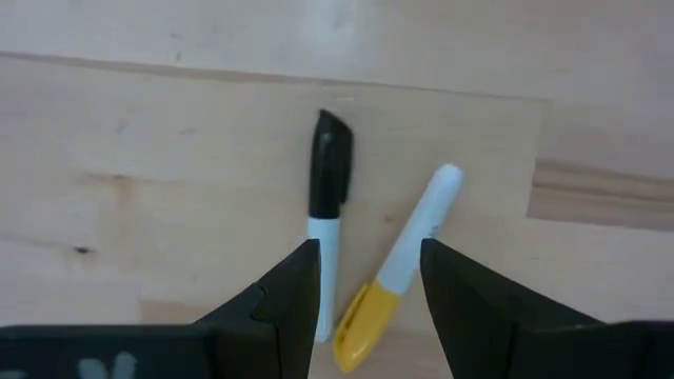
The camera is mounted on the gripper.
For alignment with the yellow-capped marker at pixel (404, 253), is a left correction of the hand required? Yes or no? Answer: No
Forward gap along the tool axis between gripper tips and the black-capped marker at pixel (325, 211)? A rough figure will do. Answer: About 2 cm
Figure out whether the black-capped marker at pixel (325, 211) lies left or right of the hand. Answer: Left
